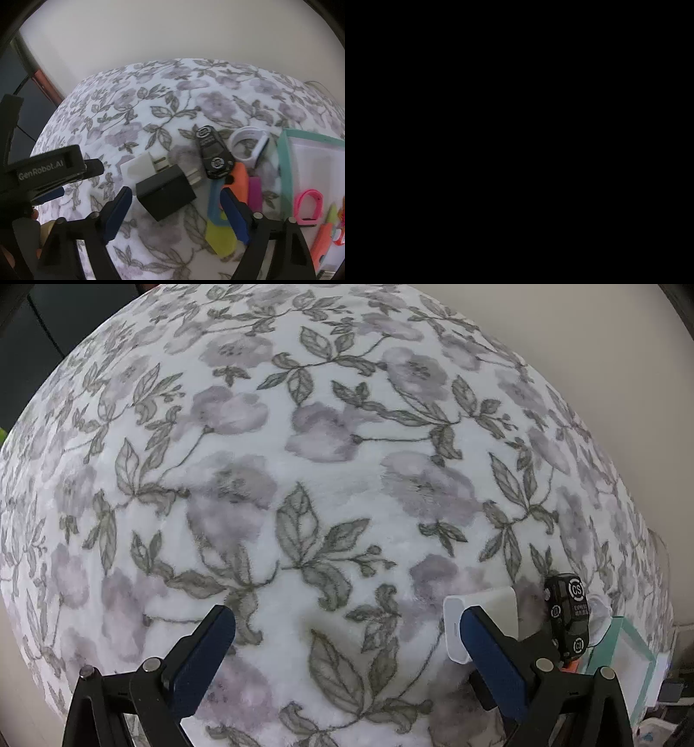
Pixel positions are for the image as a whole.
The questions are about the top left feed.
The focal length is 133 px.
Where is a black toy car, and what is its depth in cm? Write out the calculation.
Position in the image: (215, 154)
Endpoints: (201, 159), (228, 149)
Span in pixels = sqrt((228 - 201)^2 + (159 - 149)^2) = 29 px
True span ≈ 2.9 cm
Depth = focal length * true span / span in pixels = 133 * 2.9 / 29 = 13.3 cm
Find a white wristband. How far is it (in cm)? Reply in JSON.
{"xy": [248, 146], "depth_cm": 15.8}
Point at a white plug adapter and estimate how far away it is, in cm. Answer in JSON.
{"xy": [140, 167], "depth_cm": 15.0}
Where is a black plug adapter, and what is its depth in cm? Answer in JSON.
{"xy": [165, 195], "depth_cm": 11.8}
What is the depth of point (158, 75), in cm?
29.4
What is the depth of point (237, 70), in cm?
24.3
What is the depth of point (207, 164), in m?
0.13
